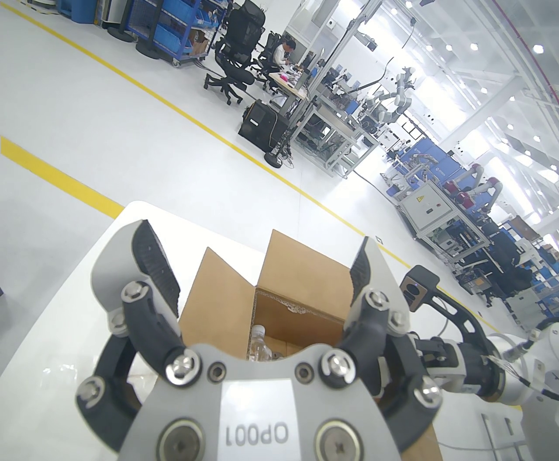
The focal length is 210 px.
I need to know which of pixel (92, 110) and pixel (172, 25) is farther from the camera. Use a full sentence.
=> Comparing pixel (172, 25) and pixel (92, 110), the more distant object is pixel (172, 25).
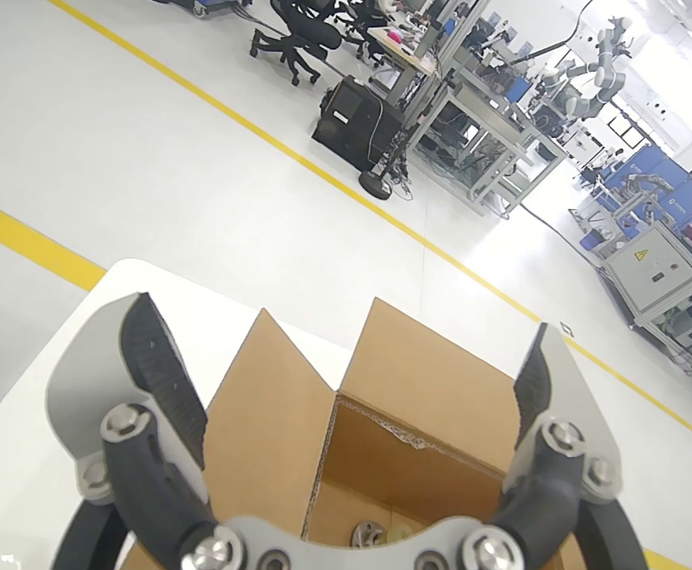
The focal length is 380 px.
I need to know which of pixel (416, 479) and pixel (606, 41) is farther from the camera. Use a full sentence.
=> Comparing pixel (606, 41) and pixel (416, 479), the more distant object is pixel (606, 41).
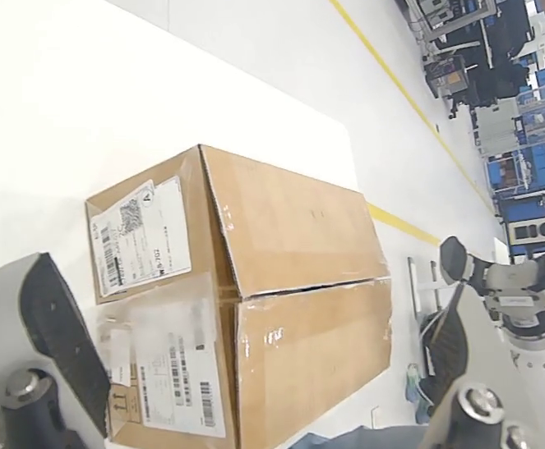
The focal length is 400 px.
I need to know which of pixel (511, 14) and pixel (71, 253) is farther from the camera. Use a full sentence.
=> Comparing pixel (71, 253) and pixel (511, 14), the more distant object is pixel (511, 14).
